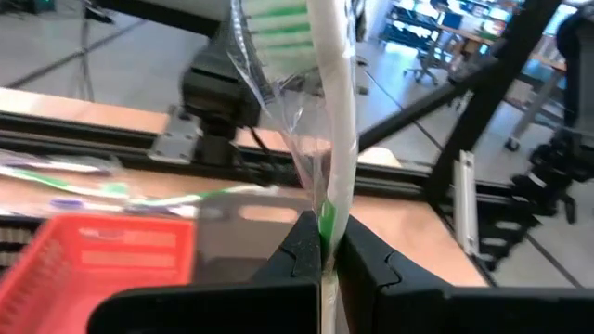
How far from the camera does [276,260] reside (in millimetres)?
70

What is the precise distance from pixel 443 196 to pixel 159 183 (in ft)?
1.431

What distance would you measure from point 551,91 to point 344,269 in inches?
165.39

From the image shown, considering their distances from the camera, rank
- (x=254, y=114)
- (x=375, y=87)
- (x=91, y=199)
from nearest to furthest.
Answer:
(x=91, y=199) → (x=254, y=114) → (x=375, y=87)

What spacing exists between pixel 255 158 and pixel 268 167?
0.035 m

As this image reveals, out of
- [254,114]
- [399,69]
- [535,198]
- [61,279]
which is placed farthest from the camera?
[399,69]

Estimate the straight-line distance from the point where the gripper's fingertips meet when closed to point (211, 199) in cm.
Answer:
18.9

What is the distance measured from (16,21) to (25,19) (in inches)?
5.91

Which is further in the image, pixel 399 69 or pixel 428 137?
pixel 399 69

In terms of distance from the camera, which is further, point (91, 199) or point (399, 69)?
point (399, 69)

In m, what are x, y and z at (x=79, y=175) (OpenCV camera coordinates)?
(-0.271, 0.007, 0.366)

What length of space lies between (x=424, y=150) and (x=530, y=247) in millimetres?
1110

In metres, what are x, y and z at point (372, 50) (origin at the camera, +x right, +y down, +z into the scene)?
(1.273, -2.078, 5.208)

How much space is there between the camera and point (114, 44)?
324.2 cm

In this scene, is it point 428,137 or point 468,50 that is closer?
point 428,137

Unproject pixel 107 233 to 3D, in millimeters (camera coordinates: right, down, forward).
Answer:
(-167, 55, 258)

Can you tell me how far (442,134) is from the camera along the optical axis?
10.759ft

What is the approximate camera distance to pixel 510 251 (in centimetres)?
57.9

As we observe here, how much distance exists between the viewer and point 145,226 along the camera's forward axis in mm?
264

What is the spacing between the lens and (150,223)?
0.866 feet

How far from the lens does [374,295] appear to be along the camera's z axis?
61 millimetres

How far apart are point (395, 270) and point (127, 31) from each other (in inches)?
183.50

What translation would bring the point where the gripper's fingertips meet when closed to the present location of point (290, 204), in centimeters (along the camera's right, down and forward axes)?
(-1.8, 1.5, 18.8)

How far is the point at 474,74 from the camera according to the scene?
38.8 centimetres

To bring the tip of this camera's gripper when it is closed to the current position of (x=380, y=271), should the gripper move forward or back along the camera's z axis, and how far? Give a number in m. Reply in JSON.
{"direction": "back", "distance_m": 0.045}

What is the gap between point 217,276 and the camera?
11.44 inches

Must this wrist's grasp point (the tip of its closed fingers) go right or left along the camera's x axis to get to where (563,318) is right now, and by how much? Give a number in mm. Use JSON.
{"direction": "right", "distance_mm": 22}
